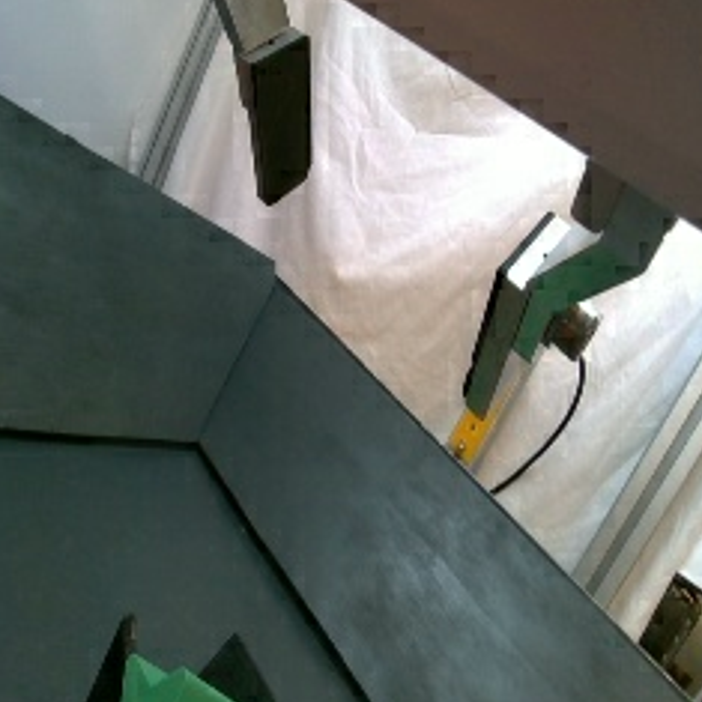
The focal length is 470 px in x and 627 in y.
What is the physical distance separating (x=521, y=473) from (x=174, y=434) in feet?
1.33

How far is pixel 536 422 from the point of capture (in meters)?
0.57

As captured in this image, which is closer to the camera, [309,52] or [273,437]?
[309,52]

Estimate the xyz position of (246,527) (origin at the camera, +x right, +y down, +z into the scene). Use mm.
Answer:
(-107, 136, 475)

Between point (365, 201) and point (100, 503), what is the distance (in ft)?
1.61

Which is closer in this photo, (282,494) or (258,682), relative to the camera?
(258,682)

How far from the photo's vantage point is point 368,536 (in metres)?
0.46

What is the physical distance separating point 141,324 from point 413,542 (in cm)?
31.8

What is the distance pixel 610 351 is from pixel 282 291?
0.42 metres

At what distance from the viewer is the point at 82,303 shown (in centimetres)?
41.7

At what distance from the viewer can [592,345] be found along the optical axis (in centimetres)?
55.4

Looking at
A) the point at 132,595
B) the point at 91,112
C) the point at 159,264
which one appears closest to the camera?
the point at 132,595

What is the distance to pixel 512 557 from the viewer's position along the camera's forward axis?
17.95 inches

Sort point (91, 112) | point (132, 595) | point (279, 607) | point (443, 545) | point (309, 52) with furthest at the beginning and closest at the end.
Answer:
point (91, 112)
point (443, 545)
point (279, 607)
point (132, 595)
point (309, 52)

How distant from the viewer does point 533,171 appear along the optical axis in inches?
24.15

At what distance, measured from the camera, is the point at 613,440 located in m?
0.53

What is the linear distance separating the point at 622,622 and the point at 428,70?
2.023 ft

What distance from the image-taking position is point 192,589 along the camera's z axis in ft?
1.21

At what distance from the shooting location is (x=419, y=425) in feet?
1.77

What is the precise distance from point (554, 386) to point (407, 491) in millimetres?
218

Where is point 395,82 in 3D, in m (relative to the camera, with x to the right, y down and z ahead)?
(0.071, -0.320, 0.747)

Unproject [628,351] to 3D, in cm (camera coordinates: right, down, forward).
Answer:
(31.7, 0.0, 53.5)
